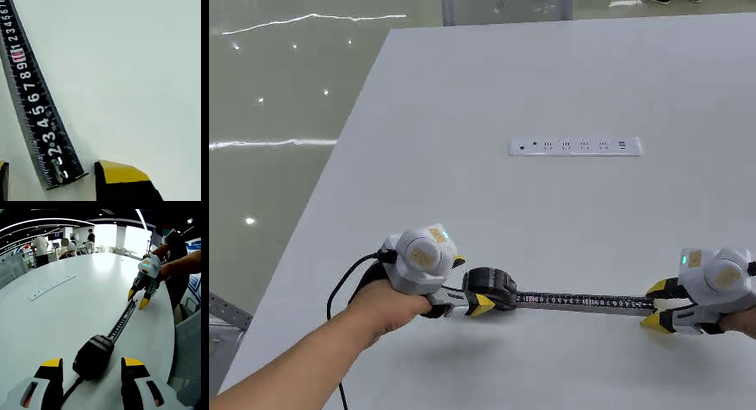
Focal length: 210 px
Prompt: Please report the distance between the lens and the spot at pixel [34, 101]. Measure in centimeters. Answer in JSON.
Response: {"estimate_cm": 14}

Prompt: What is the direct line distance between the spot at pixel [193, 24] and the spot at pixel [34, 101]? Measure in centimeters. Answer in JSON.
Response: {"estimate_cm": 19}

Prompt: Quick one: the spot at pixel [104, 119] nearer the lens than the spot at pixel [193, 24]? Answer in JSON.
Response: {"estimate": true}

